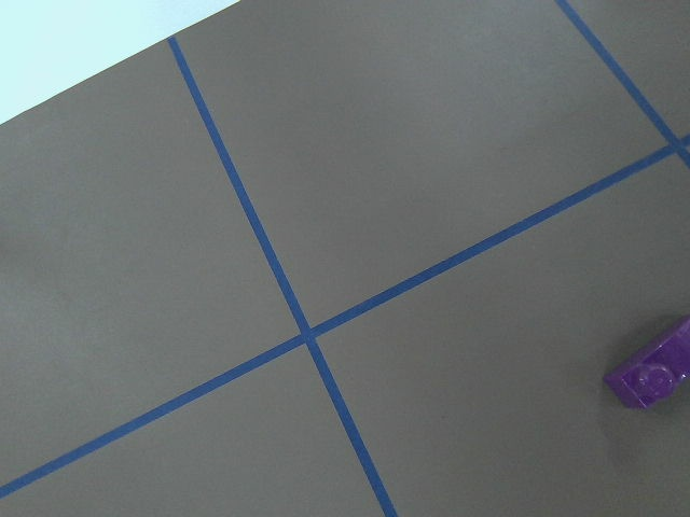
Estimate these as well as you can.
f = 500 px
From the viewpoint of this photo, pixel (468,187) is 500 mm away.
Measured point to point, pixel (205,262) and pixel (58,413) are 205 mm apart.
Measured from the camera, the farther of pixel (479,442) and pixel (65,168) is pixel (65,168).
From the viewpoint of this photo, pixel (205,262) is 516 mm away.
